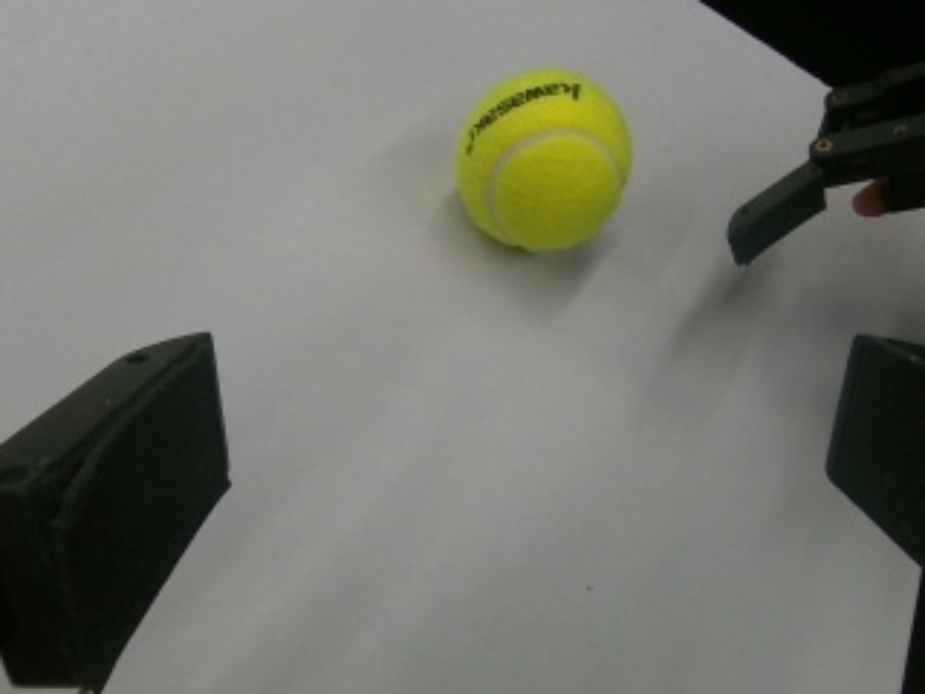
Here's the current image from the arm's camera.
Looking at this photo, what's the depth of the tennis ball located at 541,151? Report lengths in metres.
0.210 metres.

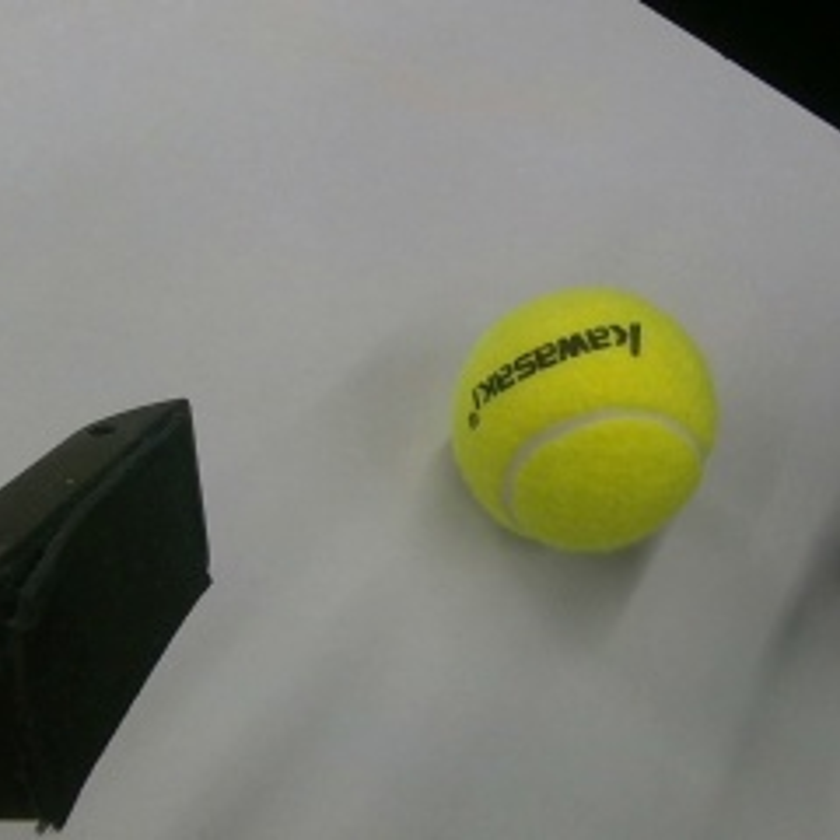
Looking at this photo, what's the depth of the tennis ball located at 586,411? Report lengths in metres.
0.165 metres.

